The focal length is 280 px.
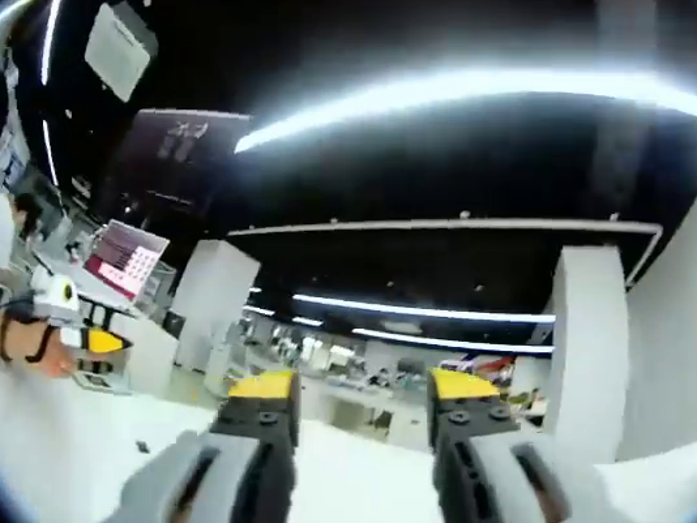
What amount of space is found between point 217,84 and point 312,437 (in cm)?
274.6

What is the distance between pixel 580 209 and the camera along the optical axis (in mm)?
2021

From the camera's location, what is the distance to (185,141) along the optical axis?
2.435 ft

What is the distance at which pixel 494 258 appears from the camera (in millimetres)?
3244

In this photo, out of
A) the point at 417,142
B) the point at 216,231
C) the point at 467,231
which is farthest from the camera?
the point at 216,231

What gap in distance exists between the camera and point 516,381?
4541 mm

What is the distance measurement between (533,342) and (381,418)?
382.7 centimetres

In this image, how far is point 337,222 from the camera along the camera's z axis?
3485mm

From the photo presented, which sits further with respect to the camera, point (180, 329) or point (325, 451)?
point (180, 329)

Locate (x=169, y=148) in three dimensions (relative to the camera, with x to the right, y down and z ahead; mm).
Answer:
(-616, -378, 735)

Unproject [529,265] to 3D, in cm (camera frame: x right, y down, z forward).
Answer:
(237.8, 6.6, 308.5)

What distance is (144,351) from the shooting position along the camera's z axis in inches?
60.12

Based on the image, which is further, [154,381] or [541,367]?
[541,367]

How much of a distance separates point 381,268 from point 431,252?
3.186 feet

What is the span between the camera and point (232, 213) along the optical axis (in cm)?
411.5

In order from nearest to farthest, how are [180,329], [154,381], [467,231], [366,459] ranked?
[366,459], [154,381], [467,231], [180,329]

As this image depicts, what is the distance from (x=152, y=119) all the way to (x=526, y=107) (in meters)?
2.272

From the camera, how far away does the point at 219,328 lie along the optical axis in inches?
179.01

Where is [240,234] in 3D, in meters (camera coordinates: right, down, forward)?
(-1.868, -0.465, 4.516)

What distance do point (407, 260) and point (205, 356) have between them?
3.795m

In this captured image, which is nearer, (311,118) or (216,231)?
(311,118)

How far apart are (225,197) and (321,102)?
2441mm

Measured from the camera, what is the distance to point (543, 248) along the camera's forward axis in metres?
2.732
